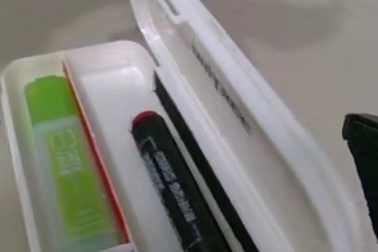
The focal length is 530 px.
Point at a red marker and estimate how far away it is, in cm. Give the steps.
Location: (196, 220)
Edges: (182, 247), (221, 230)
Size in pixels = √((221 - 182)² + (247 - 230)²) = 43 px
Actual size ≈ 1.7 cm
Distance from the camera = focal length · actual size / size in pixels = 530 · 1.7 / 43 = 21.0 cm
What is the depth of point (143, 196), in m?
0.25
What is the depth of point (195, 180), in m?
0.24
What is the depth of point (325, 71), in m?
0.32
